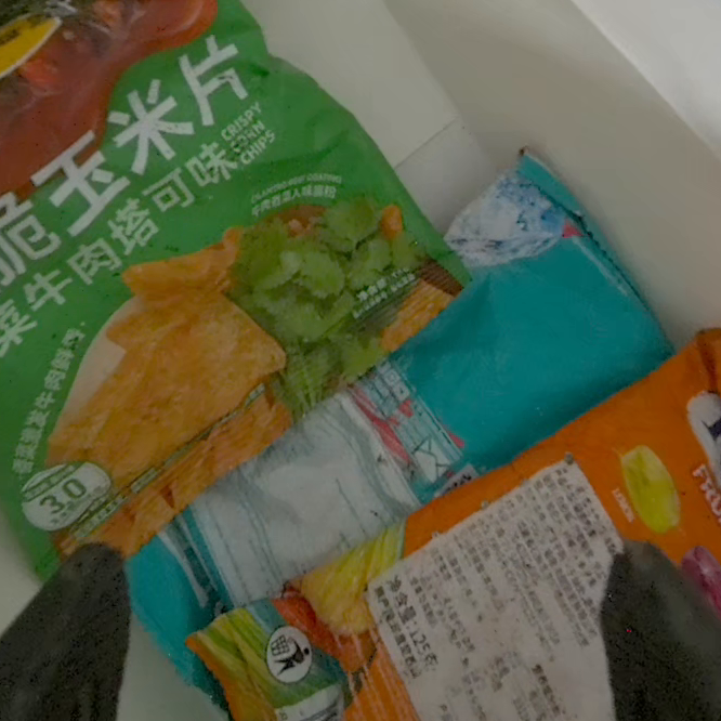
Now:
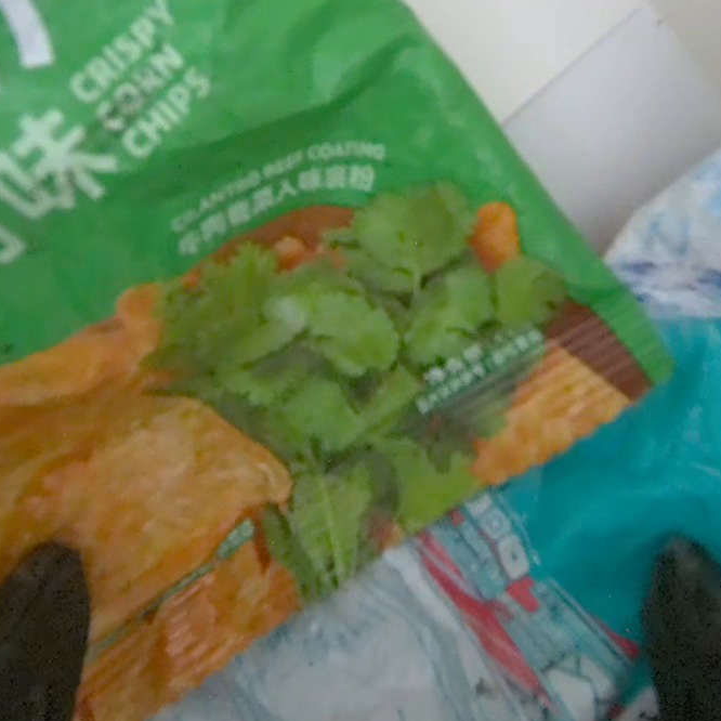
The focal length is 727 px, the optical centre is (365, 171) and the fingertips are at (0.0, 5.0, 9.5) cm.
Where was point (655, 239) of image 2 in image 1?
[465, 227]
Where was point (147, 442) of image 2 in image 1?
[216, 329]
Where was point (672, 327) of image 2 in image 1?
[476, 271]
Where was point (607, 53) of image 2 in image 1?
[442, 139]
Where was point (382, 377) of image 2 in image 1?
[336, 297]
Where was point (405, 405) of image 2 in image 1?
[347, 314]
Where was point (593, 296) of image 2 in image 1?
[438, 255]
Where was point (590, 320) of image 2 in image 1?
[437, 267]
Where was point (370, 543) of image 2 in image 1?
[328, 390]
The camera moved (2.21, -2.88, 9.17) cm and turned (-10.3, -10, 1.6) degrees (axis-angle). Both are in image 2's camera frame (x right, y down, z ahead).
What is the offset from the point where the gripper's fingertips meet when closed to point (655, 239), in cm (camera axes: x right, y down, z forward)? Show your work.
Match in image 1: (465, 227)
Lens distortion: small
Without the rotation = (465, 227) rotated by (10.3, 10, -1.6) degrees = (599, 90)
Parallax in y = 90 − 239 = -149 px
Pixels from centre = 90 − 171 = -81 px
Depth = (focal length × move down − pixels from centre × move ahead) / parallax = (727 × (-2.88) − (-81) × 9.17) / (-149) = (-2093.76 − (-742.77)) / (-149) = -1350.99 / (-149) = 9.1 cm
Right of the camera = (x − centre x) × depth / focal length = (655 − 365) × 9.1 / 727 = 3.6 cm
Down from the camera = (y − centre y) × depth / focal length = (239 − 171) × 9.1 / 727 = 0.9 cm
Offset = (right, down, depth) − fingertips = (3.6, 0.9, 9.1) − (0.0, 5.0, 9.5) = (3.6, -4.1, -0.4) cm
Would the fingertips close on that exact spot? no
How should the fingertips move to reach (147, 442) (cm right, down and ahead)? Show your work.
Match in image 1: (216, 329)
Lens distortion: small
Without the rotation = (216, 329) rotated by (10.3, 10, -1.6) degrees = (350, 196)
Parallax in y = 196 − 442 = -246 px
Pixels from centre = 196 − 171 = 25 px
Depth = (focal length × move down − pixels from centre × move ahead) / parallax = (727 × (-2.88) − 25 × 9.17) / (-246) = (-2093.76 − 229.25) / (-246) = -2323.01 / (-246) = 9.4 cm
Right of the camera ≈ -2.8 cm
Down from the camera ≈ 3.3 cm
Offset = (right, down, depth) − fingertips = (-2.8, 3.3, 9.4) − (0.0, 5.0, 9.5) = (-2.8, -1.7, -0.1) cm
Would the fingertips close on that exact spot? maybe
